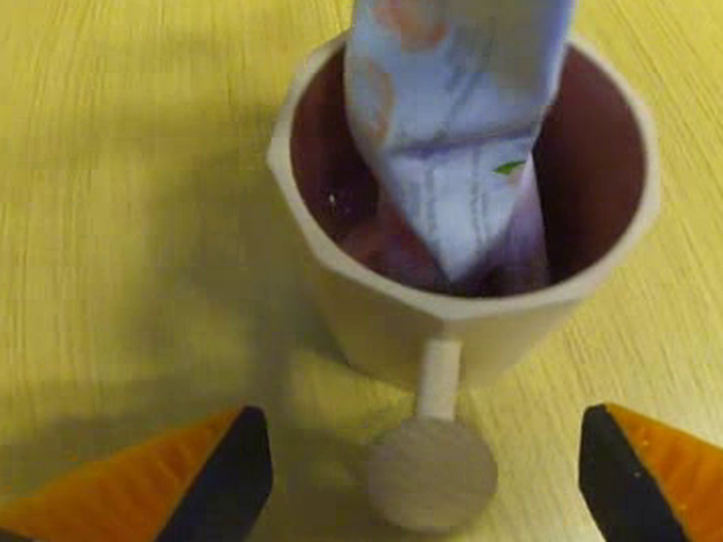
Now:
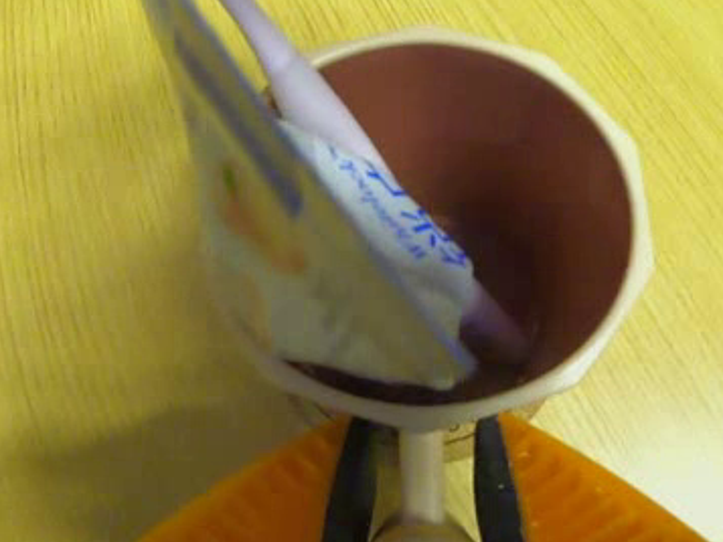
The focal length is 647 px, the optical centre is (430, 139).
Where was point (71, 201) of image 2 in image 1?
out of view
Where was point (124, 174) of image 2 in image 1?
out of view
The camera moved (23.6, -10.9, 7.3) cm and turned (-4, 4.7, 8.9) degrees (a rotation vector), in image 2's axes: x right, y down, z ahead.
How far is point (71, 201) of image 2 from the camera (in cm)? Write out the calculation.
In image 1: out of view, so can't triangulate
Depth ~ 21.0 cm
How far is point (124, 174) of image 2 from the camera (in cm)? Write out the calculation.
In image 1: out of view, so can't triangulate
Depth ~ 21.7 cm
